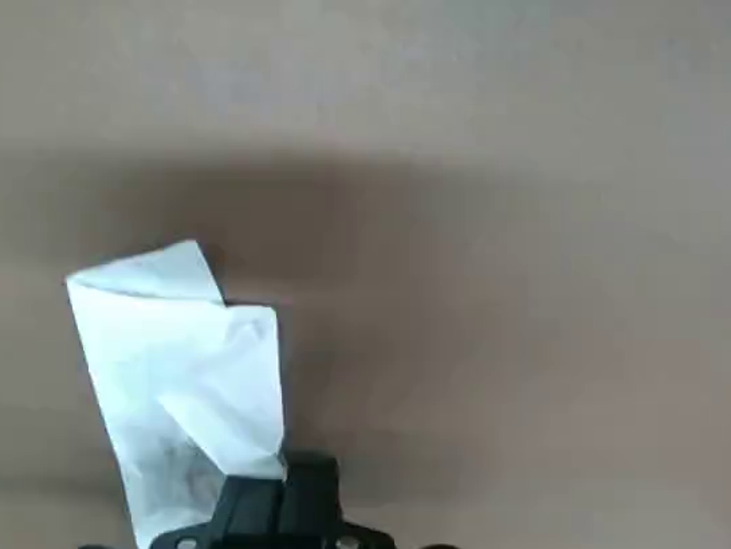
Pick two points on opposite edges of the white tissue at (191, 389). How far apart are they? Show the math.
Actual size ~ 5.8 cm
Opposite edges: (102, 414), (278, 366)
Size in the image = sqrt((278 - 102)**2 + (414 - 366)**2) = 182 px
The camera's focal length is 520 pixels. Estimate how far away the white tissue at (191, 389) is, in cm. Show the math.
Depth = focal length * actual size / size in the image = 520 * 5.8 / 182 = 16.6 cm
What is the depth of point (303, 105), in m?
0.132
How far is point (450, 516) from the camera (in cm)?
18.1
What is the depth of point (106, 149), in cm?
13.4
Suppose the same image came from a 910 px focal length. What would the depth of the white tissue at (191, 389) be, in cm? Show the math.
Depth = focal length * actual size / size in the image = 910 * 5.8 / 182 = 29.0 cm
